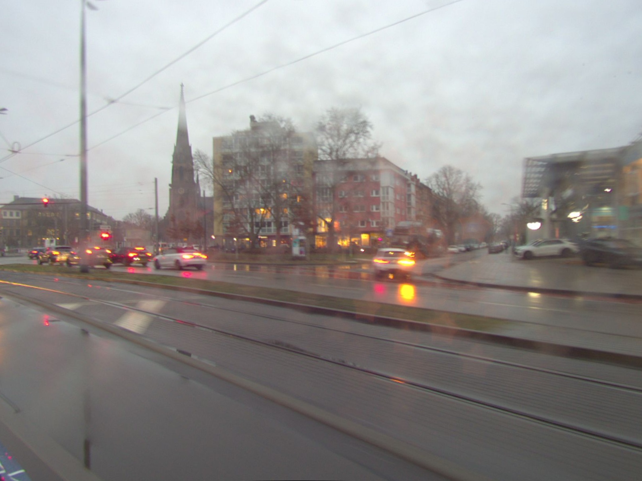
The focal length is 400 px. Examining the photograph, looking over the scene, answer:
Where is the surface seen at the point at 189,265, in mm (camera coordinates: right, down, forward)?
(-8136, 1541, 24367)

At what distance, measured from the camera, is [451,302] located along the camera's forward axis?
10733 mm

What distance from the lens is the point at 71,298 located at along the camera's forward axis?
37.0 ft

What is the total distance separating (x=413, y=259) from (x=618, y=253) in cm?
1228

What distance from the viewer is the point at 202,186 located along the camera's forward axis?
59.9 metres

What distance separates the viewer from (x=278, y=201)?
5888cm

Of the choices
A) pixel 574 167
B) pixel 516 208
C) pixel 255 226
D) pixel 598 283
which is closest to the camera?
pixel 598 283

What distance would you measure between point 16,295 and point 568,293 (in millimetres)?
17997

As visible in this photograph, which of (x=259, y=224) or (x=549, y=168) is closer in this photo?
(x=549, y=168)

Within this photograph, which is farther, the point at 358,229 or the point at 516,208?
the point at 516,208

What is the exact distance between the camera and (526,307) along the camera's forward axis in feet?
32.7

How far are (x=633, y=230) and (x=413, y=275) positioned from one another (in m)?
19.9

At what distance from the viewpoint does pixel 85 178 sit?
20.1 m

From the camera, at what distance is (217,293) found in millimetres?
11717

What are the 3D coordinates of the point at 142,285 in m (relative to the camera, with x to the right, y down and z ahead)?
(-6.54, 1.59, 14.30)

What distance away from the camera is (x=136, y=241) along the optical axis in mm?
67798

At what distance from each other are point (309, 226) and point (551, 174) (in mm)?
20361

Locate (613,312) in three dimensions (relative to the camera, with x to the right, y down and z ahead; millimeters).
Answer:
(6385, 1537, 9102)

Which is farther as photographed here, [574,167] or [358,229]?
[358,229]

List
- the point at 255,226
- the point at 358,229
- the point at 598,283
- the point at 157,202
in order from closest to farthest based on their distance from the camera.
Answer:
the point at 598,283 < the point at 358,229 < the point at 157,202 < the point at 255,226

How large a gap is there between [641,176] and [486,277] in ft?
41.1

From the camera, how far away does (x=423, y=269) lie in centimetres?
1908

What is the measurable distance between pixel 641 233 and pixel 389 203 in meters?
50.0
